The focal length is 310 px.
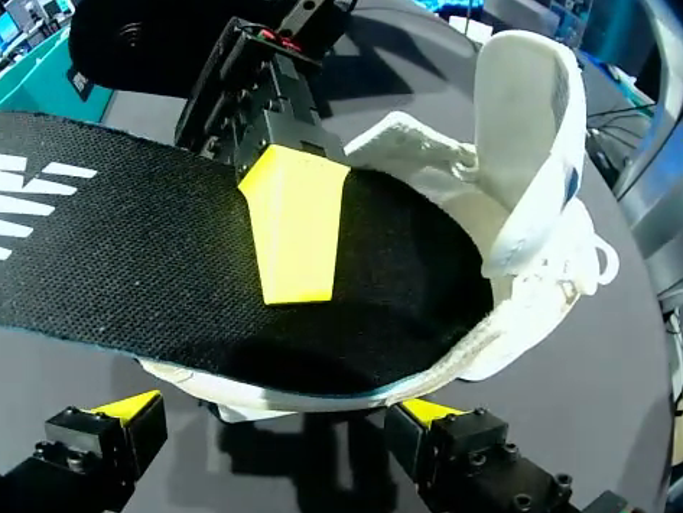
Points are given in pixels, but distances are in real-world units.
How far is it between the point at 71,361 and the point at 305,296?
223 mm

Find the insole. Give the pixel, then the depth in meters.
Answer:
[126, 253], 0.053 meters

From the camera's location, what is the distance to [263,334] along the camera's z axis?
7.1 centimetres

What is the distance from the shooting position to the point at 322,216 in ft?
0.256

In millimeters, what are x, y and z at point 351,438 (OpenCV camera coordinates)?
(9, 103, 153)

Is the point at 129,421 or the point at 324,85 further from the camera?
the point at 324,85

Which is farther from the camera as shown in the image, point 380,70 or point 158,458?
point 380,70

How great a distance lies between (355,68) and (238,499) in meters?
0.422

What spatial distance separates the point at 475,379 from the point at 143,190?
0.187 metres

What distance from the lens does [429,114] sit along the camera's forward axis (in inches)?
11.01

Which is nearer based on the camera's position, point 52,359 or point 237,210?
point 237,210

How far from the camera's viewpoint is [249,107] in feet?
0.311

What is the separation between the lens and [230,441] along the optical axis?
5.79 inches

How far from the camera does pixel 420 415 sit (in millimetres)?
87

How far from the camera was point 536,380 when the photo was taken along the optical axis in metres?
0.168

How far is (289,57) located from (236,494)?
0.724 ft

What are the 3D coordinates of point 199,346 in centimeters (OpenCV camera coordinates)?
(-3.1, 1.9, 5.9)

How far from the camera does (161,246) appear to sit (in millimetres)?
60
